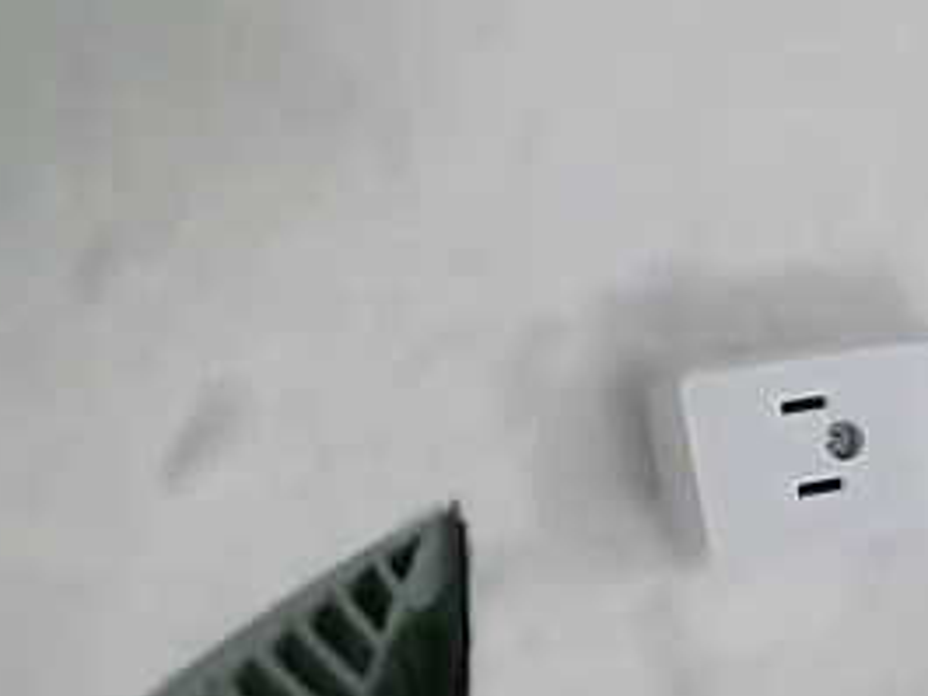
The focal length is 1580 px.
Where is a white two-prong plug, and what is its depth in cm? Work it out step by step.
Location: (866, 442)
Edges: (834, 354), (859, 545)
Apparent size = √((859 − 834)² + (545 − 354)²) = 193 px
True size ≈ 2.9 cm
Depth = focal length × true size ÷ apparent size = 1580 × 2.9 ÷ 193 = 23.7 cm
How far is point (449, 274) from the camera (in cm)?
25.5
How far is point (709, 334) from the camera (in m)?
0.259
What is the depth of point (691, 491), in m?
0.240
